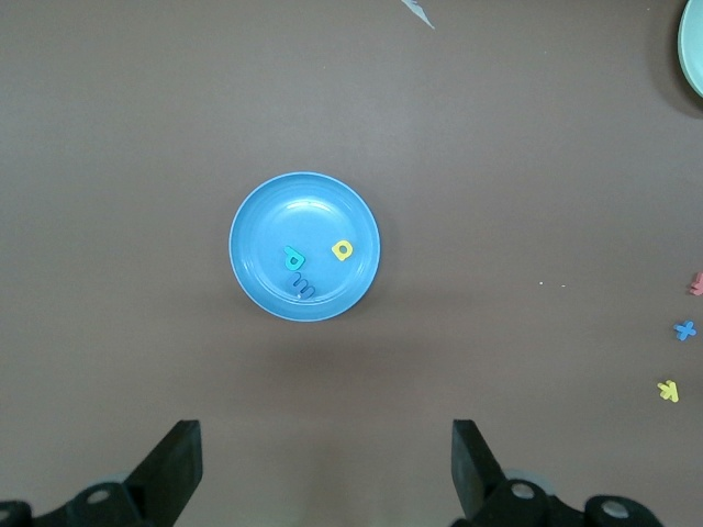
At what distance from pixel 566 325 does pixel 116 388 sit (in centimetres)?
65.3

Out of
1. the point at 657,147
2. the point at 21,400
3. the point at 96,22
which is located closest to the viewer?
the point at 96,22

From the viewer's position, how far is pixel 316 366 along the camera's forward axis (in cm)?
61.0

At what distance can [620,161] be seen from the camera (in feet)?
1.866

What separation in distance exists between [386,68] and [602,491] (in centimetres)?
70.2

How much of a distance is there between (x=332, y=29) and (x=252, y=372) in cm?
47.4

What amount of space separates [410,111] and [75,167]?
44.7 cm

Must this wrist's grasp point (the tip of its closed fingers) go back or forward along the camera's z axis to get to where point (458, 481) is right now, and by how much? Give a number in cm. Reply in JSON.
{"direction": "back", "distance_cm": 2.5}

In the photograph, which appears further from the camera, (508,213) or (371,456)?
(371,456)

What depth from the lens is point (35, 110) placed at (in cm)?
54.4

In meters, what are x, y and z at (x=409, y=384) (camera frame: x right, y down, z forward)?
(0.079, 0.169, 0.617)

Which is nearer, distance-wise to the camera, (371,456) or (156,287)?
(156,287)

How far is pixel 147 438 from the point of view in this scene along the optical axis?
62.5 cm

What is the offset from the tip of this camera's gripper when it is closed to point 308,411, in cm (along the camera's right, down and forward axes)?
(-5.8, 14.7, 45.7)

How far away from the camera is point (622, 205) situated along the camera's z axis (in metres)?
0.579

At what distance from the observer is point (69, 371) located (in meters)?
0.605

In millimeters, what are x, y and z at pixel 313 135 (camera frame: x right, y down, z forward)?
(-54, -174, 556)

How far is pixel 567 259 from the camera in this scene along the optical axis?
0.591 m

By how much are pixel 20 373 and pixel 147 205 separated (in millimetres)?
312

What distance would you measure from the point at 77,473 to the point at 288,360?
1.205 feet

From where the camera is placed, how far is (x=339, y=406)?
2.038ft

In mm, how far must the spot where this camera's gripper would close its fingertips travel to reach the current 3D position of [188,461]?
51

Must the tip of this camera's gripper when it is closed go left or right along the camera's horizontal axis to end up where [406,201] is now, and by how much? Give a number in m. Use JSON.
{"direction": "right", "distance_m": 0.080}

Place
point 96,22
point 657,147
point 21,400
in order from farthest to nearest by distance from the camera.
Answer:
point 21,400, point 657,147, point 96,22

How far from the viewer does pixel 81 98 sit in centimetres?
54.3

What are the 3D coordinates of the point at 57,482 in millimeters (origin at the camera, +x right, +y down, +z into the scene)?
(-447, 322, 635)

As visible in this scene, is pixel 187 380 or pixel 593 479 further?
pixel 593 479
